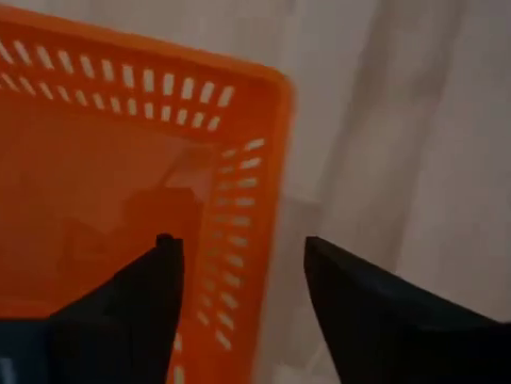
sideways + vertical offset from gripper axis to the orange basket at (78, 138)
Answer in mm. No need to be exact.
The gripper should go 74 millimeters to the left and 27 millimeters up.
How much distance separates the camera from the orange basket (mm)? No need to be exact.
Roughly 155 millimeters from the viewpoint.
